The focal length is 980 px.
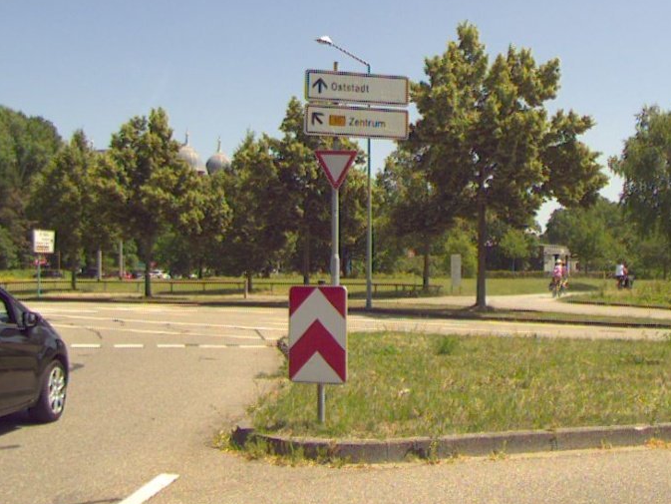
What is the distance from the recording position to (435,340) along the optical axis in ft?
47.9

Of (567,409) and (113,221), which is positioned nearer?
(567,409)

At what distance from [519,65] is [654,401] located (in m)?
27.9

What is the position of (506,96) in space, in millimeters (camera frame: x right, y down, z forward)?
(6005, -5234, 34266)

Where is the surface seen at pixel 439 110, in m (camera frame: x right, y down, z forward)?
(3.71, -4.82, 34.87)

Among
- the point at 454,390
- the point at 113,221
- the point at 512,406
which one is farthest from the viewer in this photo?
the point at 113,221

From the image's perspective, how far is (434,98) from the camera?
35300mm

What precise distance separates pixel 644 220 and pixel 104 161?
34953 mm

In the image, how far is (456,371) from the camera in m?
10.6

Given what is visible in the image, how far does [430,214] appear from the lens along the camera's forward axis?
1490 inches

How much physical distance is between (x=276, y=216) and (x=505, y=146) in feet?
48.4

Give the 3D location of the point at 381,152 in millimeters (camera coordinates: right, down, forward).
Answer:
(2376, -4976, 50798)

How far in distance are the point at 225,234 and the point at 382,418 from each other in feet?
166

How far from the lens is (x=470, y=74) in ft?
122

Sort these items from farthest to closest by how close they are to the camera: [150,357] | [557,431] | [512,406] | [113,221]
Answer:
[113,221]
[150,357]
[512,406]
[557,431]

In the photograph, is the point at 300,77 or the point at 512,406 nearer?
the point at 512,406

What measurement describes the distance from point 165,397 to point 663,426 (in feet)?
16.2

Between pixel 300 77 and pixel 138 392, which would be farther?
pixel 300 77

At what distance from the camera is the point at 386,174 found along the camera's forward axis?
50598 mm

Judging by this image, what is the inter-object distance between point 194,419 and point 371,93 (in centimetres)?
1088

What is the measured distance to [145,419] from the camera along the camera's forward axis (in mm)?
8767

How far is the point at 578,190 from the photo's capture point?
123 ft

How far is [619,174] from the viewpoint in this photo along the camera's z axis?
60.9 m
